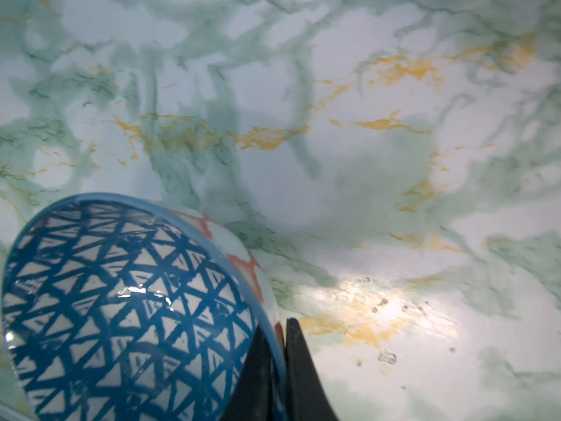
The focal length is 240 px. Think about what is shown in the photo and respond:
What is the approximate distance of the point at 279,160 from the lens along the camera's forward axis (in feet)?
0.387

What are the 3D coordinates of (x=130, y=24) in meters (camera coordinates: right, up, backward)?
(-0.078, 0.090, -0.114)

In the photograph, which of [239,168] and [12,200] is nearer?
[239,168]

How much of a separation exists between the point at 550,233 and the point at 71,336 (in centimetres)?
22.6

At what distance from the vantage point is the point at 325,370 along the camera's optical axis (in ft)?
0.457

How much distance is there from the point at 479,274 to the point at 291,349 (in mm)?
100

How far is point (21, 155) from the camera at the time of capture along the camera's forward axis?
0.461 ft

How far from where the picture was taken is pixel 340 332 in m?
0.133

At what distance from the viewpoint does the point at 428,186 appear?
0.111m

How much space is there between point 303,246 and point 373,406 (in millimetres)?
96

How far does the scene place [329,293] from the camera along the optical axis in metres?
0.129

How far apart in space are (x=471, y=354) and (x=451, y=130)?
0.344 feet

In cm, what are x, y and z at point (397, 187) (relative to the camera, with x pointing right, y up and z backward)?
(5.5, 1.0, -11.3)

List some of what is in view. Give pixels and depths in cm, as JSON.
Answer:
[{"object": "bowl", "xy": [119, 309], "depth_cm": 12.6}]

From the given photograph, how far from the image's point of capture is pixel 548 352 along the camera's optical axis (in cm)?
11.9

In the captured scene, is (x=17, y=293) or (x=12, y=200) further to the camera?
(x=12, y=200)

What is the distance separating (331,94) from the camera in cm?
10.8

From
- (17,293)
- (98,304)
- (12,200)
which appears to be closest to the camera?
(17,293)
